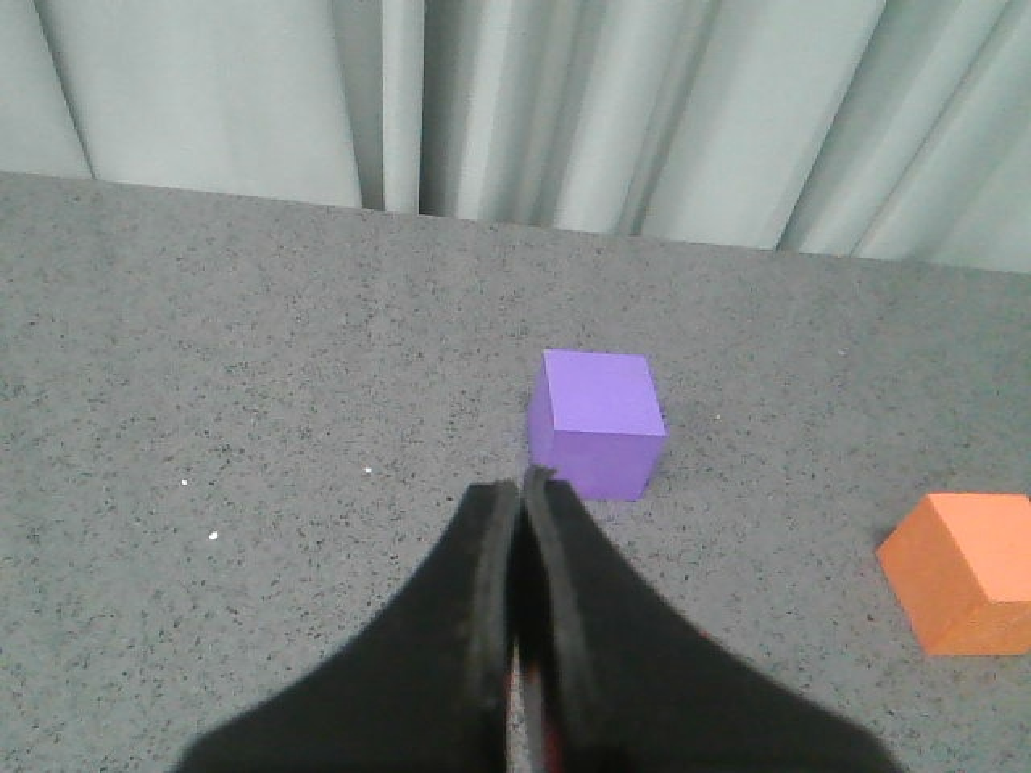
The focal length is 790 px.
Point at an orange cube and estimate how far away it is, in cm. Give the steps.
Pixel: (957, 556)
Opposite edges: (953, 493), (953, 654)
Apparent size = 654 − 493 = 161 px
True size ≈ 8.2 cm
Distance = focal length × true size / apparent size = 790 × 8.2 / 161 = 40.2 cm
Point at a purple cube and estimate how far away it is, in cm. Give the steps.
Pixel: (596, 417)
Opposite edges: (592, 498), (602, 352)
Apparent size = √((602 − 592)² + (498 − 352)²) = 146 px
True size ≈ 8.3 cm
Distance = focal length × true size / apparent size = 790 × 8.3 / 146 = 44.9 cm
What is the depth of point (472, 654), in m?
0.072
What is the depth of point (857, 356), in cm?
58.4
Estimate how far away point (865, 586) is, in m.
0.438
